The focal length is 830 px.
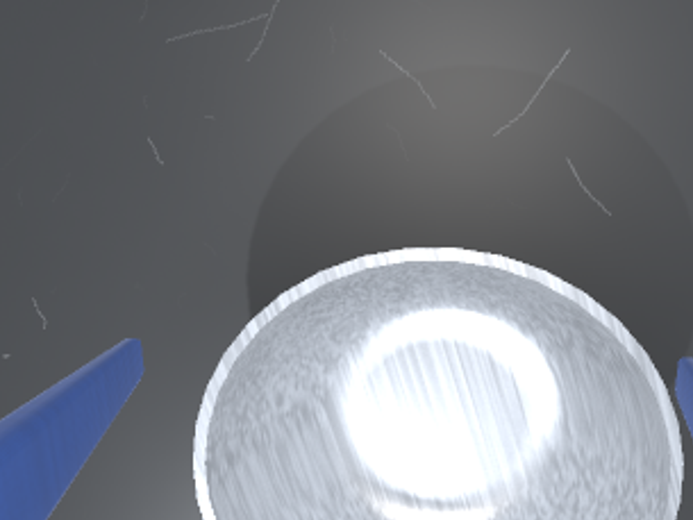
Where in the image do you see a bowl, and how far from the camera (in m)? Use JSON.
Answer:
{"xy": [437, 464], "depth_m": 0.237}

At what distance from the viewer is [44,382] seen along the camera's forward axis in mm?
251

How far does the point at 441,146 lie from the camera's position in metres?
0.21

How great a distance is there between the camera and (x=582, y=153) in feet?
0.68

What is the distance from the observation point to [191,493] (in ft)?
0.84
